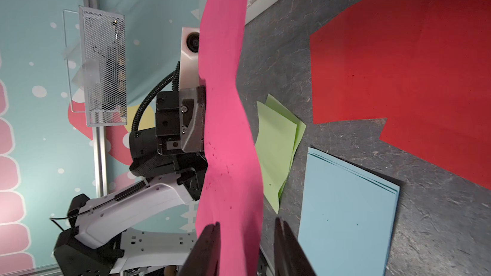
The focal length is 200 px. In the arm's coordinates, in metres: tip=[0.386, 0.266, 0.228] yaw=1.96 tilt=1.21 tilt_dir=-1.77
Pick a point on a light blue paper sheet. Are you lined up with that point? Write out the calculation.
Light blue paper sheet: pixel (348, 200)
Going straight down, the gripper lands at: (459, 195)
Offset right in the image ≈ -0.114 m
Offset up in the image ≈ -0.030 m
Image right, in the arm's axes = (cos(yaw), sin(yaw)) = (cos(1.96), sin(1.96)) = (-0.379, 0.925)
Image up, in the arm's axes = (-sin(yaw), cos(yaw)) = (-0.925, -0.379)
Move = offset right × image right + offset up × image up = -0.114 × (-0.379, 0.925) + (-0.030) × (-0.925, -0.379) = (0.071, -0.094) m
Goal = tip + move = (0.386, 0.266) + (0.071, -0.094) = (0.457, 0.172) m
Distance to move = √(0.071² + (-0.094)²) = 0.118 m
Lined up (within 0.02 m)? 0.118 ≥ 0.02, so no
